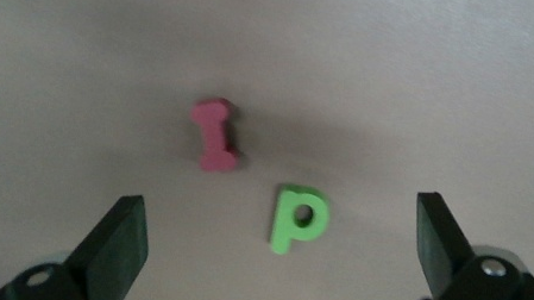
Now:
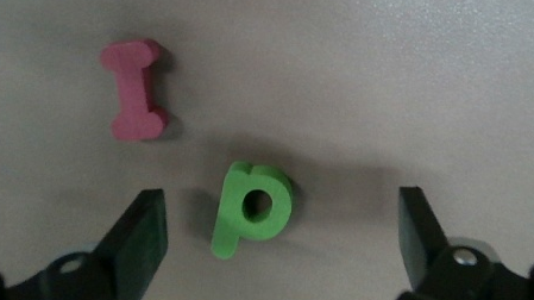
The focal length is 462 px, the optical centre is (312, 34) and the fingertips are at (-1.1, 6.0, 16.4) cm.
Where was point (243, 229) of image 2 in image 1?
[293, 232]
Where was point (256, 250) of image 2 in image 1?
[305, 247]
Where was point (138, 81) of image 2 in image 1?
[217, 130]
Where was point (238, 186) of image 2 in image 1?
[289, 202]
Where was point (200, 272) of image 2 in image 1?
[265, 265]
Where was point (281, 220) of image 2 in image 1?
[321, 226]
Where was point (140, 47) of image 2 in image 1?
[217, 105]
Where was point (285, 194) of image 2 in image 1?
[324, 207]
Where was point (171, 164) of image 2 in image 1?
[243, 189]
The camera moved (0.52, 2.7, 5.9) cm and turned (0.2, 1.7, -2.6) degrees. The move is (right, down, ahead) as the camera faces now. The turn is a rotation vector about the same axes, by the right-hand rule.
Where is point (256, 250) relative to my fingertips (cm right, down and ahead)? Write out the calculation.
In image 1: (305, 247)
Lens distortion: small
Corrected for the turn = (305, 247) rotated by (-0.2, -1.7, 2.6) degrees = (282, 248)
Shift in x = 282 - 256 = 26 px
Pixels from centre = 282 - 312 = -30 px
Depth = (focal length * move right - pixels from centre * move ahead) / shift = (462 * 0.52 - (-30) * 5.9) / 26 = (240.24 - (-177)) / 26 = 417.24 / 26 = 16.0 cm
Right of the camera = (x - centre x) * depth / focal length = (256 - 312) * 16.0 / 462 = -1.9 cm
Down from the camera = (y - centre y) * depth / focal length = (250 - 34) * 16.0 / 462 = 7.5 cm
From the fingertips = (right, down, depth) - fingertips = (-1.9, 7.5, 16.0) - (-1.1, 6.0, 16.4) = (-0.8, 1.5, -0.4) cm
Is that point where the fingertips would close? maybe
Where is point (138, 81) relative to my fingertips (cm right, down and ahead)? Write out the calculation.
In image 1: (217, 130)
Lens distortion: small
Corrected for the turn = (217, 130) rotated by (-0.2, -1.7, 2.6) degrees = (198, 128)
Shift in x = 198 - 138 = 60 px
Pixels from centre = 198 - 312 = -114 px
Depth = (focal length * move right - pixels from centre * move ahead) / shift = (462 * 0.52 - (-114) * 5.9) / 60 = (240.24 - (-672.6)) / 60 = 912.84 / 60 = 15.2 cm
Right of the camera = (x - centre x) * depth / focal length = (138 - 312) * 15.2 / 462 = -5.7 cm
Down from the camera = (y - centre y) * depth / focal length = (81 - 34) * 15.2 / 462 = 1.5 cm
From the fingertips = (right, down, depth) - fingertips = (-5.7, 1.5, 15.2) - (-1.1, 6.0, 16.4) = (-4.6, -4.5, -1.2) cm
Is that point where the fingertips would close? no
